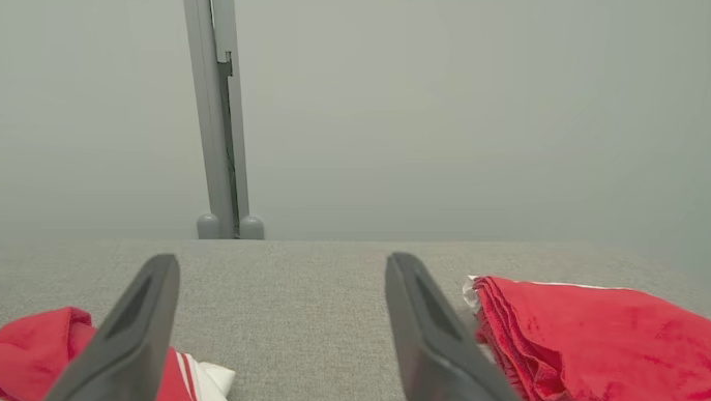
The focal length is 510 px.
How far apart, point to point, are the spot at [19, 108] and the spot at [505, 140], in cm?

74.1 cm

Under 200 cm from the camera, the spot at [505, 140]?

Yes

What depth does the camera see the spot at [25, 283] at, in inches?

16.2 in

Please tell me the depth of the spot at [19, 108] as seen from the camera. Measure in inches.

28.9 in

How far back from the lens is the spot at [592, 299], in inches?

14.3 in

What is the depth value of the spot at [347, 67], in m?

0.731 m

